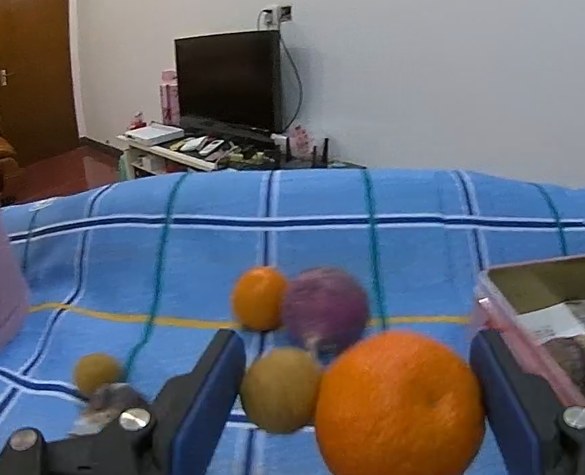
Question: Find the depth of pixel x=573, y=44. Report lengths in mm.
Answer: 903mm from the camera.

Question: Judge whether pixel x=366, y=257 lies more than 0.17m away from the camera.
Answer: Yes.

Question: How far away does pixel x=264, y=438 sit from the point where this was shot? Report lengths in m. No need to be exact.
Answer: Somewhere near 0.18m.

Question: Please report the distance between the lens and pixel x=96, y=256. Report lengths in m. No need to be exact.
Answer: About 0.31m from the camera.

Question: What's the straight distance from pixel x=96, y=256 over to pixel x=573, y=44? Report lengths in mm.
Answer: Straight line: 1274mm.

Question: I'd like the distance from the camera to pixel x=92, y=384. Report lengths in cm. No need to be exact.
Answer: That's 20cm.

